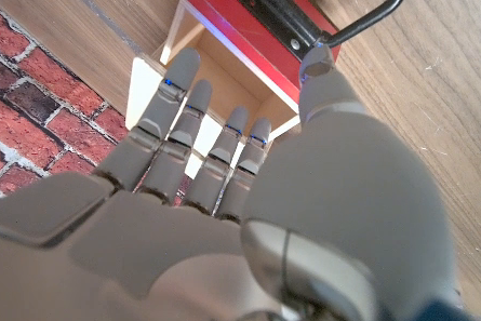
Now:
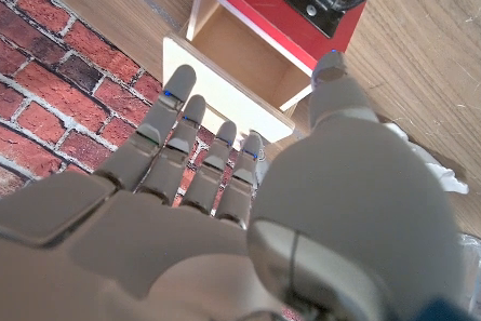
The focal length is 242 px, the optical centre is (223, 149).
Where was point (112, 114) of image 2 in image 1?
[67, 148]
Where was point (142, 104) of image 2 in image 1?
[102, 139]
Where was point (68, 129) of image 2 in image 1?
[9, 162]
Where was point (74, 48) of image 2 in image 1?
[29, 75]
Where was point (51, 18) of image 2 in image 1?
[6, 42]
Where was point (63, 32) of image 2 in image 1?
[18, 58]
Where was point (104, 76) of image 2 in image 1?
[61, 106]
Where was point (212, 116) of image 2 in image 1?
hidden
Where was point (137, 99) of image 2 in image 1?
[98, 134]
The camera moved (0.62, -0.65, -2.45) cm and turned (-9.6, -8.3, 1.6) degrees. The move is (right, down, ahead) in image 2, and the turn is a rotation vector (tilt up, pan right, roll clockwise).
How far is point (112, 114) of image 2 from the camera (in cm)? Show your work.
Same point in image 1: (67, 148)
Lens distortion: small
With the camera's turn undone = (67, 148) rotated by (9.6, 8.3, -1.6) degrees = (111, 112)
Parallax in y = 112 - 114 = -2 px, too small to triangulate
Depth ~ 59.5 cm
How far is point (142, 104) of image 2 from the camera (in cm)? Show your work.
Same point in image 1: (102, 139)
Lens distortion: small
With the camera's turn undone = (102, 139) rotated by (9.6, 8.3, -1.6) degrees = (141, 102)
Parallax in y = 102 - 104 = -2 px, too small to triangulate
Depth ~ 61.7 cm
